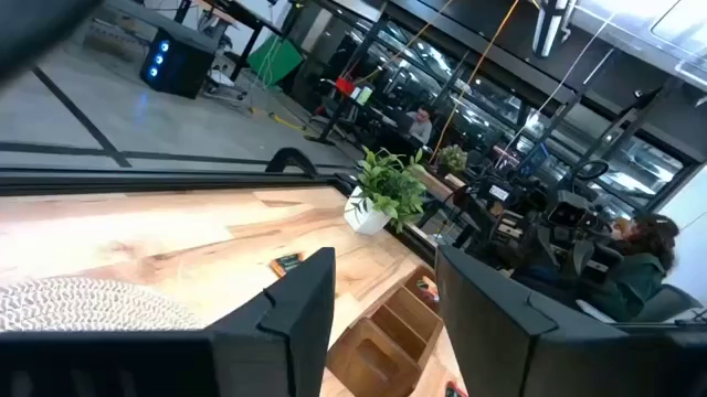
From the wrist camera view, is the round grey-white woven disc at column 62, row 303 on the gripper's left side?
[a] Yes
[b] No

[a] Yes

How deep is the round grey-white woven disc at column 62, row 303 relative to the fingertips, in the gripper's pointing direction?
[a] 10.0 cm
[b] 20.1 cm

[a] 10.0 cm

